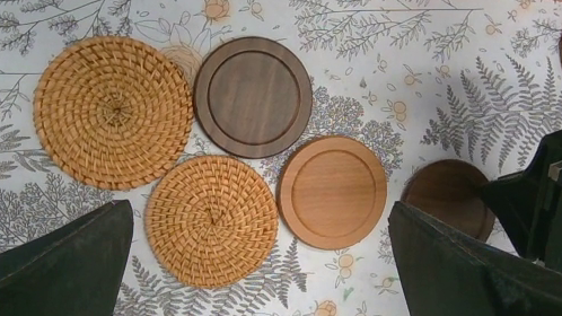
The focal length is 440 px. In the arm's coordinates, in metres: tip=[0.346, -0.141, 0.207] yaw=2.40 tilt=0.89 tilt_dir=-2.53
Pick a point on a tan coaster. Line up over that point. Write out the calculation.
Tan coaster: pixel (112, 102)
Going straight down, the gripper lands at: (202, 179)
Offset right in the image ≈ -0.063 m
Offset up in the image ≈ 0.054 m
Image right, in the arm's axes = (cos(yaw), sin(yaw)) = (cos(2.40), sin(2.40)) = (-0.737, 0.675)
Image up, in the arm's axes = (-sin(yaw), cos(yaw)) = (-0.675, -0.737)
Move = offset right × image right + offset up × image up = -0.063 × (-0.737, 0.675) + 0.054 × (-0.675, -0.737) = (0.010, -0.082) m
Goal = tip + move = (0.346, -0.141) + (0.010, -0.082) = (0.356, -0.223) m
Length of the move = √(0.010² + (-0.082)²) = 0.083 m
Lined up already (within 0.02 m)? 0.083 ≥ 0.02, so no
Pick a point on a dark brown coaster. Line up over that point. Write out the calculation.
Dark brown coaster: pixel (253, 90)
Going straight down, the gripper lands at: (202, 179)
Offset right in the image ≈ 0.037 m
Offset up in the image ≈ 0.065 m
Image right, in the arm's axes = (cos(yaw), sin(yaw)) = (cos(2.40), sin(2.40)) = (-0.737, 0.675)
Image up, in the arm's axes = (-sin(yaw), cos(yaw)) = (-0.675, -0.737)
Move = offset right × image right + offset up × image up = 0.037 × (-0.737, 0.675) + 0.065 × (-0.675, -0.737) = (-0.071, -0.023) m
Goal = tip + move = (0.346, -0.141) + (-0.071, -0.023) = (0.275, -0.164) m
Length of the move = √((-0.071)² + (-0.023)²) = 0.075 m
Lined up already (within 0.02 m)? 0.075 ≥ 0.02, so no
